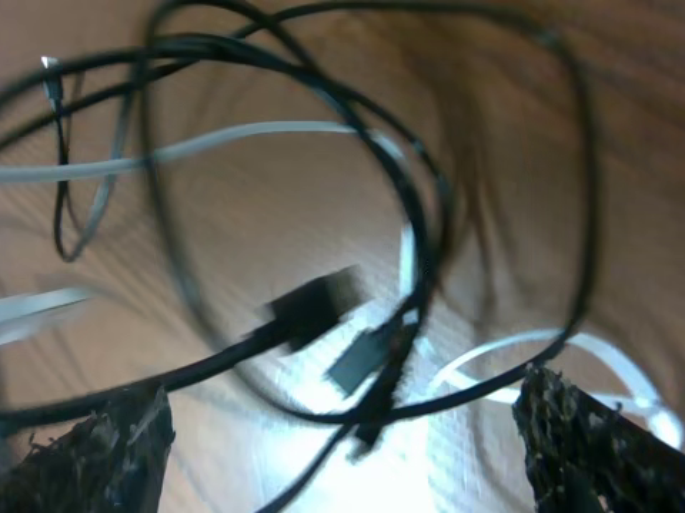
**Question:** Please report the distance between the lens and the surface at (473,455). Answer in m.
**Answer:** 0.203 metres

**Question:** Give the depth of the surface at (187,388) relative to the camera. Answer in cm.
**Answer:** 26.5 centimetres

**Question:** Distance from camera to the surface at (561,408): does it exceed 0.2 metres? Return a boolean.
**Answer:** false

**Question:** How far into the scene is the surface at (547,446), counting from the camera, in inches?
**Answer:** 3.6 inches

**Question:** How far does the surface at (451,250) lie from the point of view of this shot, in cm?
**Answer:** 20.5 centimetres

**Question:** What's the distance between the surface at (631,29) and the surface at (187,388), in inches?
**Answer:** 10.7 inches

